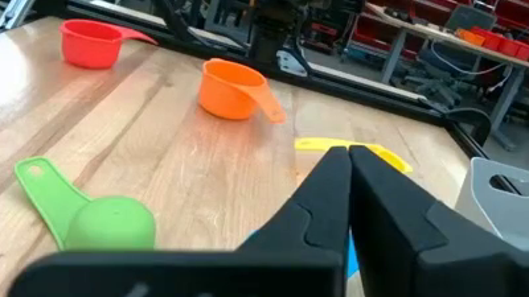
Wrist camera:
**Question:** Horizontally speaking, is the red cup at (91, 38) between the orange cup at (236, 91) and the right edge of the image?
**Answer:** No.

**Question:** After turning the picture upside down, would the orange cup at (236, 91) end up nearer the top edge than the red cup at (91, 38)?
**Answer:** Yes.

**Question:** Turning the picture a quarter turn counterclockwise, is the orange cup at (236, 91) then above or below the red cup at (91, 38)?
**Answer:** Above.

